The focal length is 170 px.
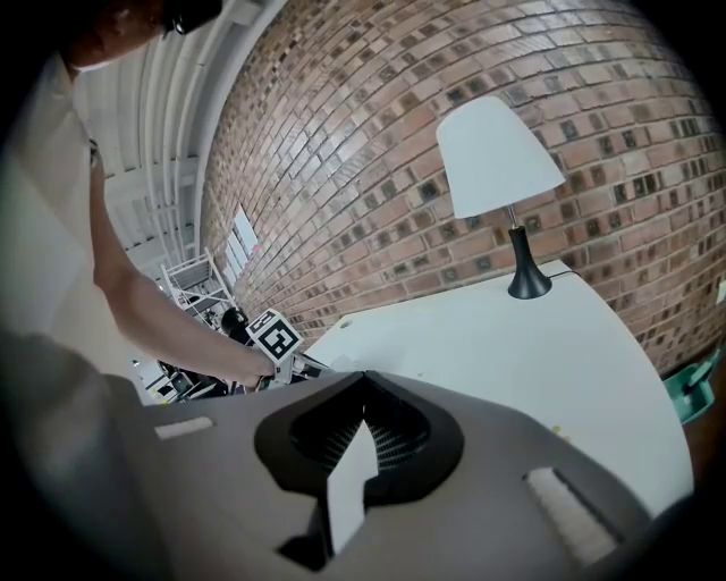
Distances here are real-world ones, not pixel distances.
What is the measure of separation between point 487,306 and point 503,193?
23.5 cm

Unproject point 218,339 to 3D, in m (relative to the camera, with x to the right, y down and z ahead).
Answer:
(-0.227, 0.080, 0.211)

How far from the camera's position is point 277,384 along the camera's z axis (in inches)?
10.19

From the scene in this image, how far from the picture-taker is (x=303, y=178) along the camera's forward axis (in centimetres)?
58.4

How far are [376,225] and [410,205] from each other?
12.6 centimetres

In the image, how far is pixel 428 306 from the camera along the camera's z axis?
470mm

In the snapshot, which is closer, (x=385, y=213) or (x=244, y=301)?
(x=385, y=213)

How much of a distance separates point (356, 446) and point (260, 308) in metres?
1.56

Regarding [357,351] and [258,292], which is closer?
[357,351]

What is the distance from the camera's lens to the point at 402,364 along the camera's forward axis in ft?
1.02

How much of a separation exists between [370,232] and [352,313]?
37.5cm

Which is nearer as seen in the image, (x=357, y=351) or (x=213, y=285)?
(x=357, y=351)

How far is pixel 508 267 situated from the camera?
1.231 ft

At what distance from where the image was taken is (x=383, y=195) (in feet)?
1.54

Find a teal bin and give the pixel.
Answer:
(700,380)

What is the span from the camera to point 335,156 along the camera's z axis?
1.580ft

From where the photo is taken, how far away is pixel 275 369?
0.25 metres

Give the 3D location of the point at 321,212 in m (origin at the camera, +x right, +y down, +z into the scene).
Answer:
(-0.166, -0.291, 0.614)
